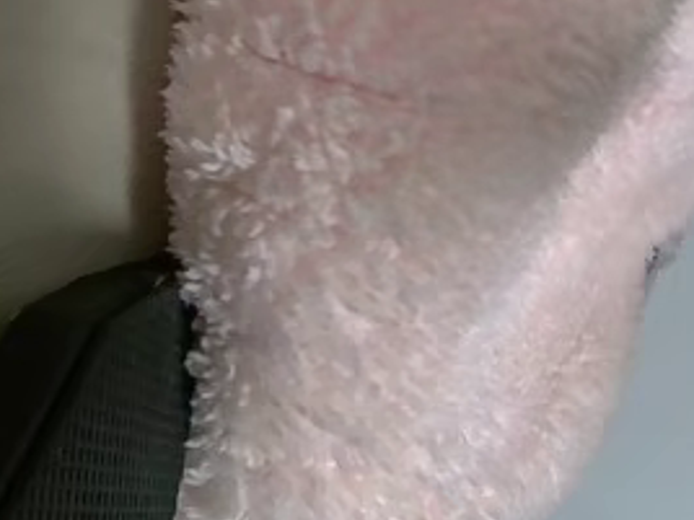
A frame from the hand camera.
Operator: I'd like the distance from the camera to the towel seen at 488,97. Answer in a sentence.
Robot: The z-distance from the camera to the towel seen at 488,97 is 79 mm.
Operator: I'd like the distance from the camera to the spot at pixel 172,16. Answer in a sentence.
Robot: The z-distance from the camera to the spot at pixel 172,16 is 84 mm.
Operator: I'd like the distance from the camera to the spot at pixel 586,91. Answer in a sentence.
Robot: The z-distance from the camera to the spot at pixel 586,91 is 79 mm.
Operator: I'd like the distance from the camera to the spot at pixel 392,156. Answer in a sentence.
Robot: The z-distance from the camera to the spot at pixel 392,156 is 82 mm.
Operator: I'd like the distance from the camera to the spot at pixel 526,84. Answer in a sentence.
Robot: The z-distance from the camera to the spot at pixel 526,84 is 78 mm.
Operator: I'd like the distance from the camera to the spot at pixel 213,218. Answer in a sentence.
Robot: The z-distance from the camera to the spot at pixel 213,218 is 87 mm.
